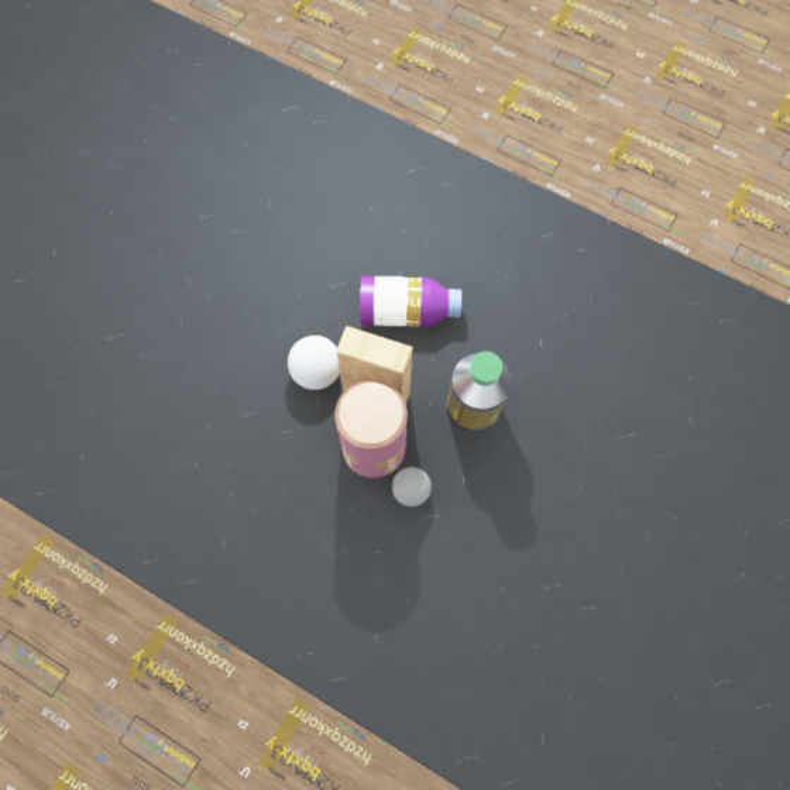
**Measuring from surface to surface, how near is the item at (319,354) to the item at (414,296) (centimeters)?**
4.0 cm

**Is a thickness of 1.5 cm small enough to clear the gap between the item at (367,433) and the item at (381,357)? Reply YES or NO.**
NO

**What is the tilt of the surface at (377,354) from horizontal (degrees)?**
1 degree

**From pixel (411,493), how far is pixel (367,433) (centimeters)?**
10.1 cm

